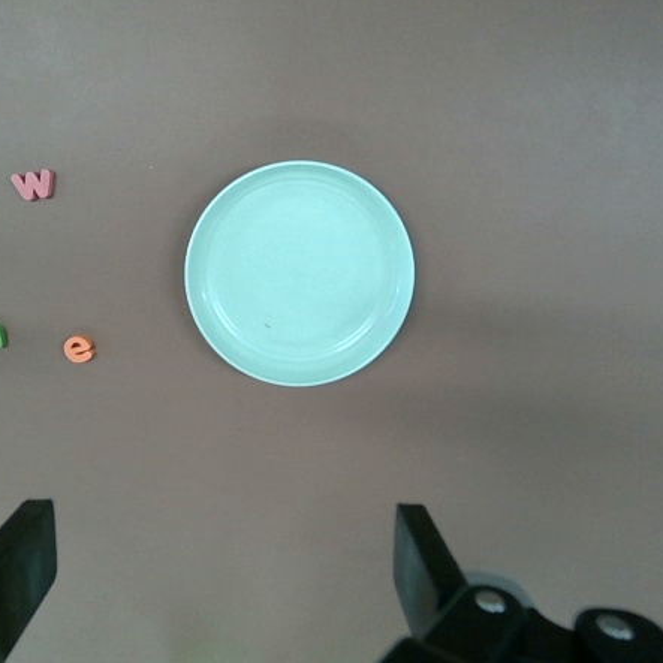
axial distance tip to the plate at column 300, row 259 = 36.2 cm
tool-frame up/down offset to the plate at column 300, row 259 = 6.0 cm up
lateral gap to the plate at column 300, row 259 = 4.2 cm right
